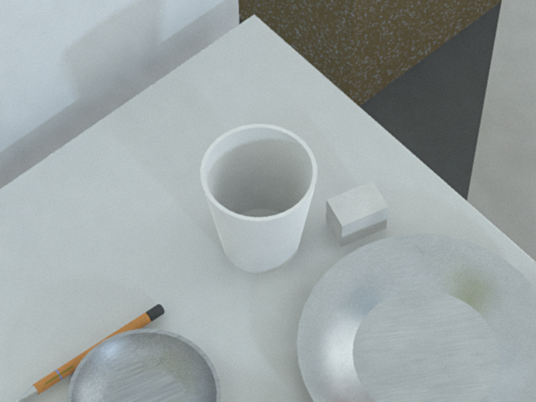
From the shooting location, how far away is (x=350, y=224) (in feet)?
3.805

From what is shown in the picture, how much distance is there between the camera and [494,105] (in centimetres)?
178.6

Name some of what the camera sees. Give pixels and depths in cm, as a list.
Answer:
- cup (259, 188): 117.7 cm

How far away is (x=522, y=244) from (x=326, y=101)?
73.4 cm

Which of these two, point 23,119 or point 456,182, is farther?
point 456,182

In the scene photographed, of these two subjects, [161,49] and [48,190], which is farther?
[161,49]

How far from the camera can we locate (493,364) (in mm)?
1122

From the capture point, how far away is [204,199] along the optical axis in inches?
47.42

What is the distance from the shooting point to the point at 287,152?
1.138 meters

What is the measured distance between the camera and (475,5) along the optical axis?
2.442 m

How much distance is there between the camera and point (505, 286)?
3.755 ft

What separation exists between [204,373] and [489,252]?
0.740 feet

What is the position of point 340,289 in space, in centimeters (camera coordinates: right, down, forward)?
(5.2, 6.4, 114.5)

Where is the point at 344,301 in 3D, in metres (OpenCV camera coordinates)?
(0.055, 0.072, 1.142)

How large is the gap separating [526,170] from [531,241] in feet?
0.406

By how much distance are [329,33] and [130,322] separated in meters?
1.200

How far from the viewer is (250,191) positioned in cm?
117.9

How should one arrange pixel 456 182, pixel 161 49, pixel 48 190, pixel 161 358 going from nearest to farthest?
pixel 161 358 < pixel 48 190 < pixel 161 49 < pixel 456 182
